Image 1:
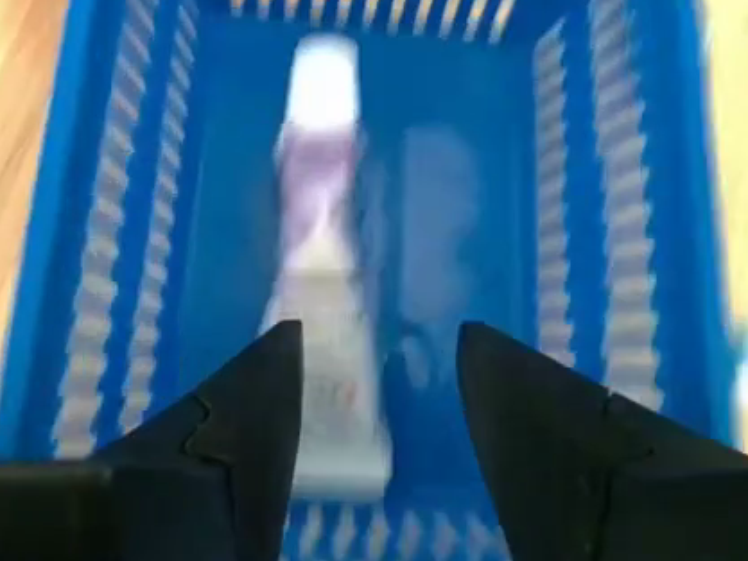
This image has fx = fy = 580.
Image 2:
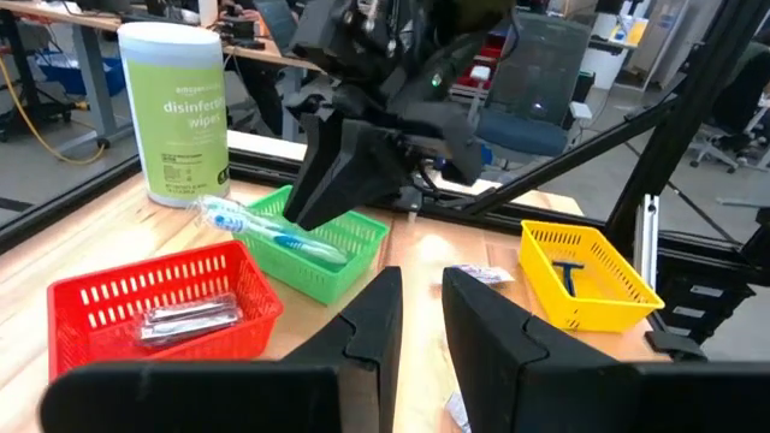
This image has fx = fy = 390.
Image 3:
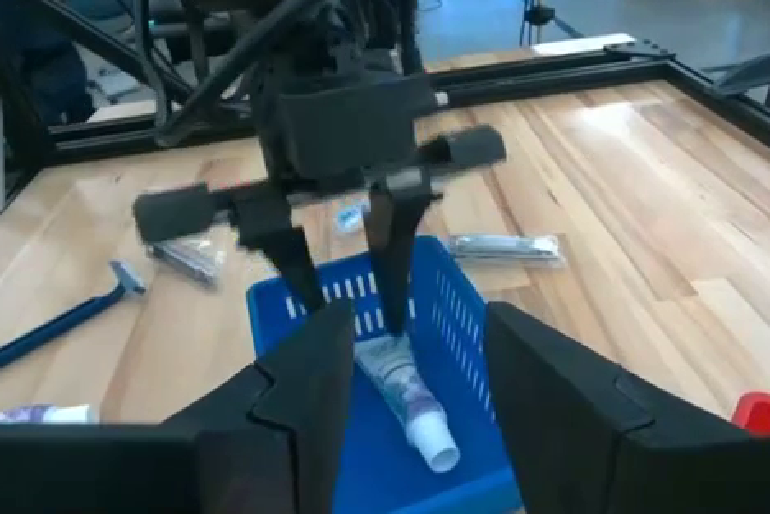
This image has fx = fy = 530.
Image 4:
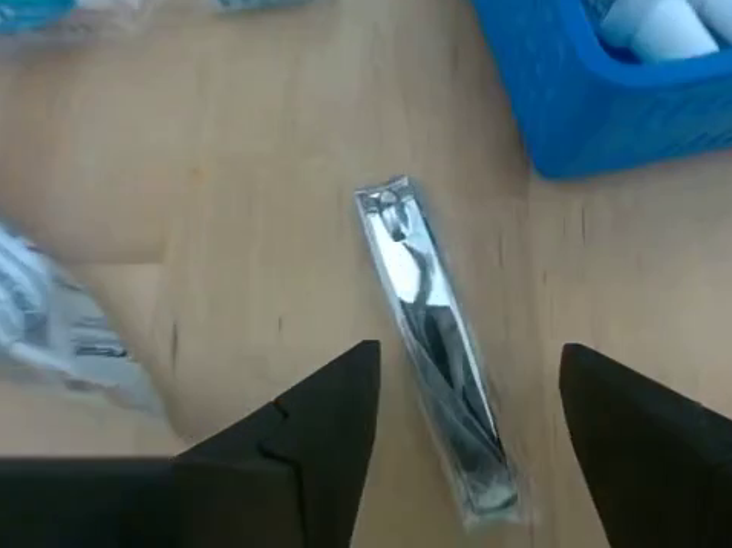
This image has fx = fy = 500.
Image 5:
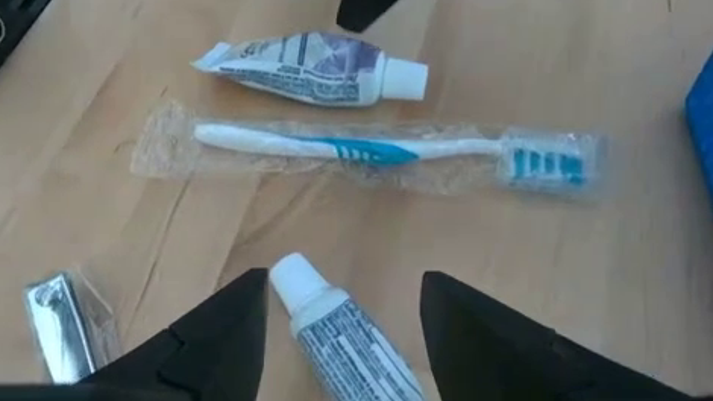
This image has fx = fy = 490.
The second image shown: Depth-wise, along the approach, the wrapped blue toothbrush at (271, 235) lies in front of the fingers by 284mm.
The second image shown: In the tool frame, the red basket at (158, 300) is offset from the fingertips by 225mm left, 138mm down and 216mm forward.
